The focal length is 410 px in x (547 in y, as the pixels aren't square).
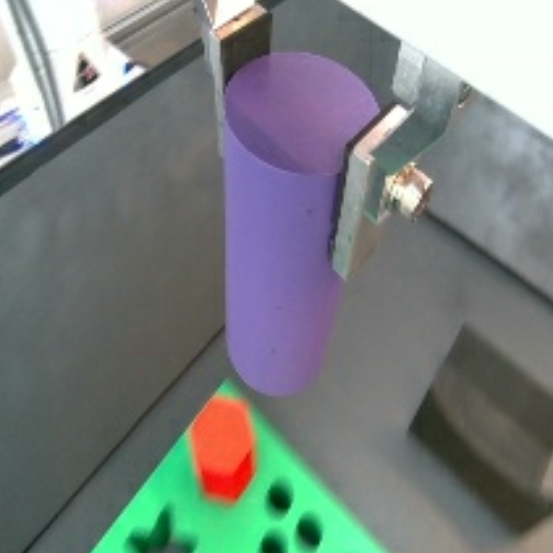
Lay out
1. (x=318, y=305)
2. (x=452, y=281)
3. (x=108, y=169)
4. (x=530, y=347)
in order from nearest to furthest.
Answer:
(x=318, y=305) → (x=108, y=169) → (x=530, y=347) → (x=452, y=281)

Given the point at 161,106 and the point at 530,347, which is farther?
the point at 530,347

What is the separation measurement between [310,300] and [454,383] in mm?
352

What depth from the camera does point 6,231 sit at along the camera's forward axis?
35.4 centimetres

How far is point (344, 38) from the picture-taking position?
1.918 feet

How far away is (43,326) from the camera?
0.372 m

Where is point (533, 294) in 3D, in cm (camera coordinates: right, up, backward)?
(32.1, -1.7, -51.5)

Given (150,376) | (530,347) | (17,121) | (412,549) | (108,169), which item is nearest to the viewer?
(412,549)

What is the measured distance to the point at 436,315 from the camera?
1.633 ft

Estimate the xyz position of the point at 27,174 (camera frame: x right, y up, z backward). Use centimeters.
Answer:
(-22.7, 7.0, -36.7)

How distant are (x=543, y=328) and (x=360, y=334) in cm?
22.0

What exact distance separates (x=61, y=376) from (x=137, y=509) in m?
0.123

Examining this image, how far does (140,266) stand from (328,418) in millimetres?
230

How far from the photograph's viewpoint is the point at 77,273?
0.388m

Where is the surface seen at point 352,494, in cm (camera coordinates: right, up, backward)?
(7.3, -15.8, -39.8)

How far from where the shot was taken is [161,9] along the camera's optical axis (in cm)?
90.1

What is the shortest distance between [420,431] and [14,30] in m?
0.567

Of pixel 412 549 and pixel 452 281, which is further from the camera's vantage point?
pixel 452 281

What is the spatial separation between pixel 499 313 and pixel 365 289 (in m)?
0.161

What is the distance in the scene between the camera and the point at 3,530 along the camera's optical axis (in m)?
0.352

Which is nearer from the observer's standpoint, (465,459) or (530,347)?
(465,459)

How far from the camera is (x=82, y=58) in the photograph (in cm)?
52.0

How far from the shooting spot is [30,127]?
539mm
